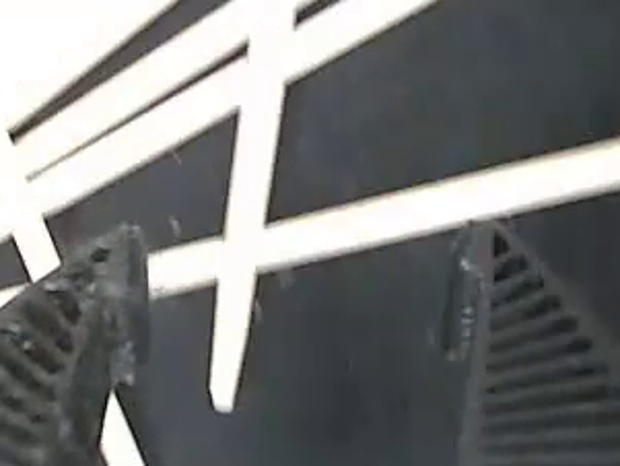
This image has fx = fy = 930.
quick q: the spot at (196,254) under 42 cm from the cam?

Yep

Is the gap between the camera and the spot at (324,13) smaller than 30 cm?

Yep

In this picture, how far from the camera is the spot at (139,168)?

17.5 cm

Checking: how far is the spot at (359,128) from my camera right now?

18.2 cm

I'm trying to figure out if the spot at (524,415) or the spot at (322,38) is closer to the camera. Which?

The spot at (524,415)

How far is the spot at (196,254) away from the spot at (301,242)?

2.1 cm

